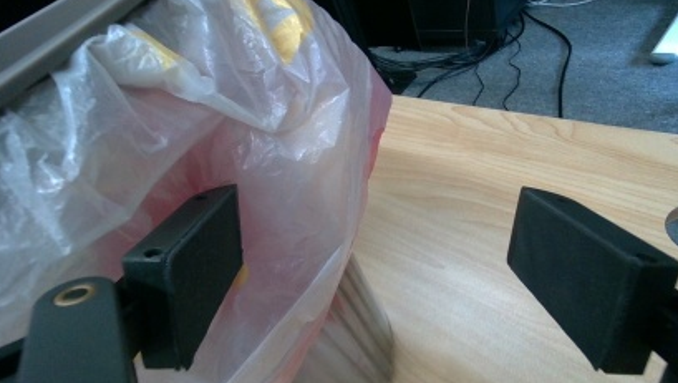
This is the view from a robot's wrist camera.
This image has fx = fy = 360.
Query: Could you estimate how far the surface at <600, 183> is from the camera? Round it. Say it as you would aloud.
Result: twenty-eight centimetres
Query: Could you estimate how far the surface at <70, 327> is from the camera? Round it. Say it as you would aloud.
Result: five centimetres
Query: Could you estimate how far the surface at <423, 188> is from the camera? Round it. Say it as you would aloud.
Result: thirty-five centimetres
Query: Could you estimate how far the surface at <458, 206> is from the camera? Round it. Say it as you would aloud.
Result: thirty-two centimetres
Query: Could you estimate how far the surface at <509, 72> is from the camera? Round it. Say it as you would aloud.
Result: one hundred thirty-seven centimetres
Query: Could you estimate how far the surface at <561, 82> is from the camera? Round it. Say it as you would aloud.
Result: one hundred twenty-three centimetres
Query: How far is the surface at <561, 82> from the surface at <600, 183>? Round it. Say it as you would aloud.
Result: one hundred sixteen centimetres
